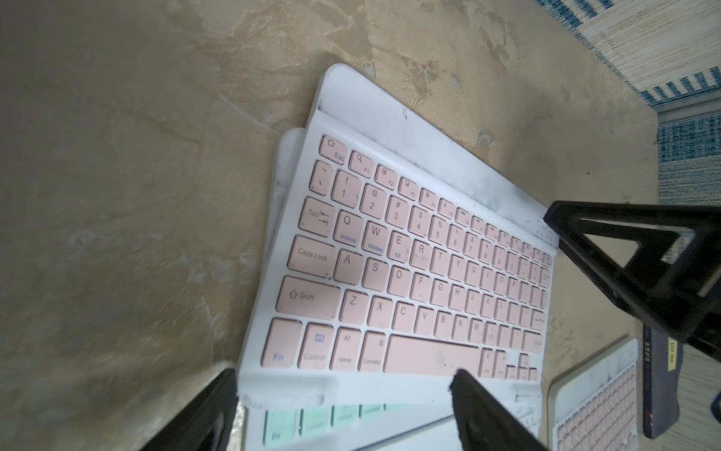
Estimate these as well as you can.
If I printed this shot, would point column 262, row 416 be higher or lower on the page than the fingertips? lower
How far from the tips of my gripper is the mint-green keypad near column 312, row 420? 4.6 cm
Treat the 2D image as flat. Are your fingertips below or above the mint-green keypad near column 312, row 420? above
